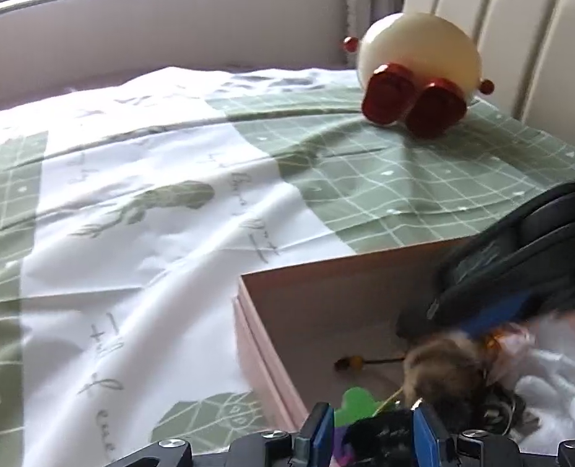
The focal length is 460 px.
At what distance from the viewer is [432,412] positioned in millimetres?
120

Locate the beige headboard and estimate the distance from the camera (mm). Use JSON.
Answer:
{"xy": [556, 29], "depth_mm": 688}

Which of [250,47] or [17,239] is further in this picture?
[250,47]

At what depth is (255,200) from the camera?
1.617 ft

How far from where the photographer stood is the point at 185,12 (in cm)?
175.4

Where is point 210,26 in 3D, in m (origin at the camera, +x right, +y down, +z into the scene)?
(-0.352, -0.878, 1.810)

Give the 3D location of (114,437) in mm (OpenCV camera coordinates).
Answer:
(-107, 114, 241)

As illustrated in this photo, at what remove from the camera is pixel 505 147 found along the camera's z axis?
2.278 feet

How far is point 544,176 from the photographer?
0.603 metres

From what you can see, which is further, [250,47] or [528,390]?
[250,47]

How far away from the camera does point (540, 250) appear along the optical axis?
0.140 m

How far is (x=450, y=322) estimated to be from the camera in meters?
0.177

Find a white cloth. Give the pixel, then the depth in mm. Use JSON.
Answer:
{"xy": [549, 381], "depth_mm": 228}

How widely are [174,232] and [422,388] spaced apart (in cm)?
30.2

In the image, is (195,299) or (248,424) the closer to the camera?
(248,424)

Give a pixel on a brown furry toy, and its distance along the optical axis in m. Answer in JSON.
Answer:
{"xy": [445, 373], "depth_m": 0.197}

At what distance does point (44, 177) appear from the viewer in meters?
0.568

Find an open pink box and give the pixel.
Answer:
(272, 339)

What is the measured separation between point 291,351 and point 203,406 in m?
0.071

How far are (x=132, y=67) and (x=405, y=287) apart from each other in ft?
5.951

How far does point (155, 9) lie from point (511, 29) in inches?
57.04
